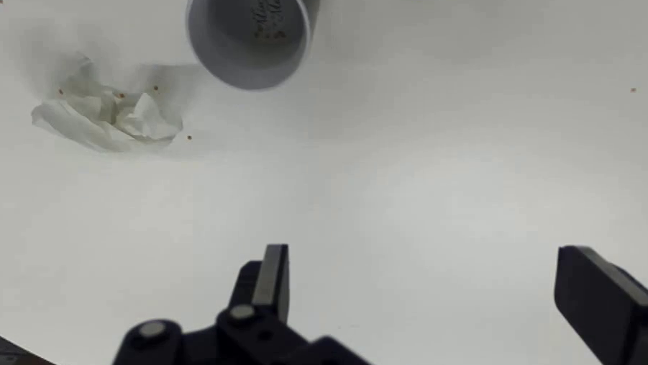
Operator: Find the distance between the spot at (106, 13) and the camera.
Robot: 0.443 meters
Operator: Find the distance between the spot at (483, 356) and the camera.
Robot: 0.679 meters
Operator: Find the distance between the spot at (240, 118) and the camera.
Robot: 0.496 meters
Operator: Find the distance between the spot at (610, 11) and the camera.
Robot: 0.417 meters
